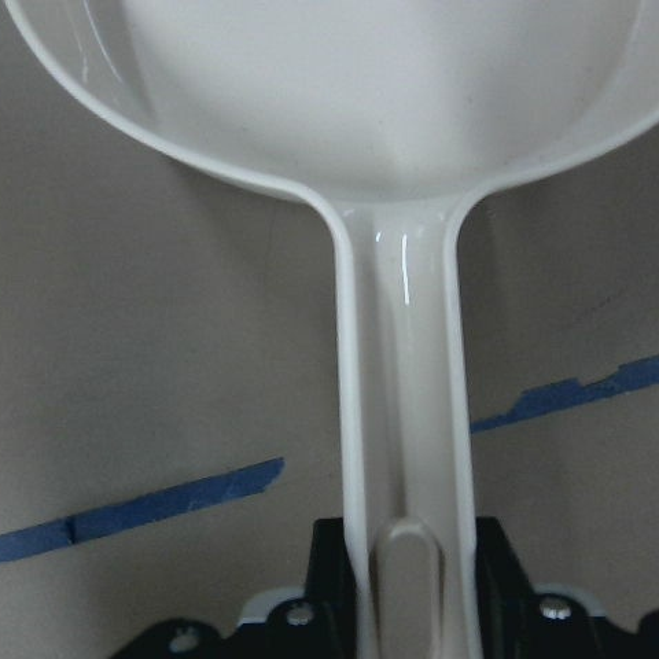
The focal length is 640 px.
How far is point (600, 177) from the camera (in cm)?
23.5
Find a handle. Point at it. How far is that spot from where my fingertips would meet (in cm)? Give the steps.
Where the fingertips would meet: pixel (405, 560), depth ≈ 16.0 cm
Handle: pixel (409, 501), depth ≈ 15.2 cm
Ahead = object depth - fingertip depth = 15.2 - 16.0 = -0.8 cm
Right of the fingertips ≈ 0.0 cm
Down from the fingertips ≈ -1.7 cm
Distance = sqrt(ahead^2 + right^2 + down^2) = sqrt((-0.8)^2 + 0.0^2 + (-1.7)^2) = 1.9 cm
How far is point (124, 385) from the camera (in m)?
0.227
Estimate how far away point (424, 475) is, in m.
0.151
